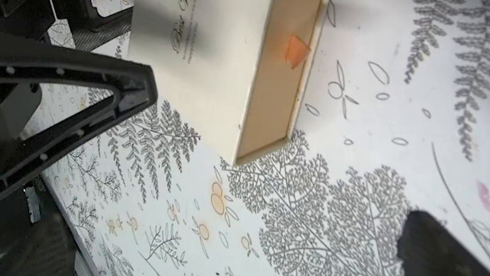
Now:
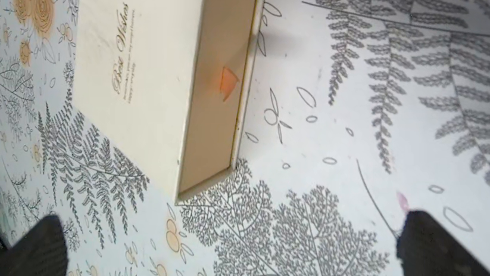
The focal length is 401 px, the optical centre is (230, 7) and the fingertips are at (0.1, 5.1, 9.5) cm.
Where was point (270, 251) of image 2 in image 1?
[322, 226]
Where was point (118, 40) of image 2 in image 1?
out of view
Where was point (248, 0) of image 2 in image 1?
out of view
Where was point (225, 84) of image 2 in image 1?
[292, 52]
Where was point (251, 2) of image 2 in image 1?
out of view
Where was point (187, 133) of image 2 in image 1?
[251, 98]
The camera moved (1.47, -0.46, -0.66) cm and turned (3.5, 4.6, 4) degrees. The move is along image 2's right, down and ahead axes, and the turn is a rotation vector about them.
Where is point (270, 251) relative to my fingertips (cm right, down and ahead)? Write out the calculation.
In image 1: (322, 226)
Lens distortion: small
Without the rotation = (322, 226) rotated by (-3.5, -4.6, -4) degrees = (307, 249)
Shift in x = 307 - 270 = 37 px
Pixels from centre = 307 - 230 = 77 px
Depth = (focal length × move right - pixels from centre × move ahead) / shift = (401 × 1.47 - 77 × (-0.66)) / 37 = (589.47 - (-50.82)) / 37 = 640.29 / 37 = 17.3 cm
Right of the camera ≈ 1.7 cm
Down from the camera ≈ 9.8 cm
From the fingertips = (right, down, depth) - fingertips = (1.7, 9.8, 17.3) - (0.1, 5.1, 9.5) = (1.6, 4.7, 7.8) cm
Between the fingers? no
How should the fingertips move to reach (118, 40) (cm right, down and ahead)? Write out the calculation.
In image 1: out of view, so can't triangulate
Depth ≈ 17.9 cm
Right of the camera = (x - centre x) × depth / focal length = (118 - 230) × 17.9 / 401 = -5.0 cm
Down from the camera = (y - centre y) × depth / focal length = (40 - 7) × 17.9 / 401 = 1.5 cm
From the fingertips = (right, down, depth) - fingertips = (-5.0, 1.5, 17.9) - (0.1, 5.1, 9.5) = (-5.1, -3.6, 8.4) cm
Between the fingers? no
